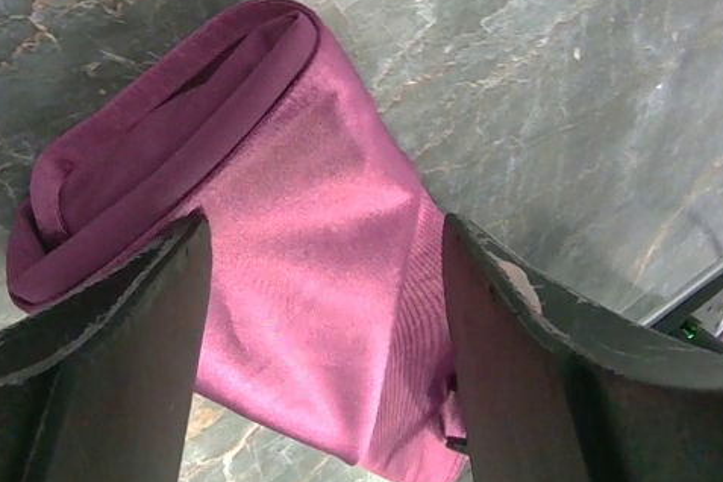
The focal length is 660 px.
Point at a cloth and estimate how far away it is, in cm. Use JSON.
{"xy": [243, 135], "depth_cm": 13.1}
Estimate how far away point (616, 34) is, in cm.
25.1
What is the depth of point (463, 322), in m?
0.123
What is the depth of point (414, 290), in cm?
19.3
